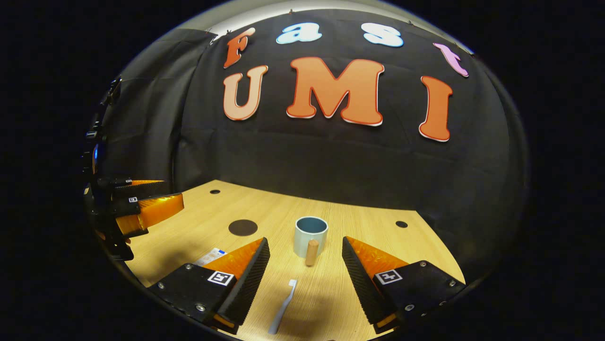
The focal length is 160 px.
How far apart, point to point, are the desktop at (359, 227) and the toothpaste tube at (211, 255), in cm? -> 44.9 cm
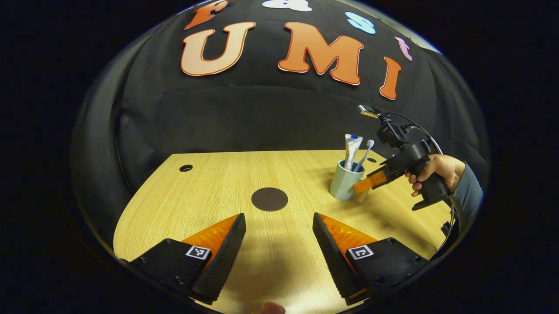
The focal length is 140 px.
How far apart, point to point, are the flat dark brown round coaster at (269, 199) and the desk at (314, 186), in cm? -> 15.7 cm
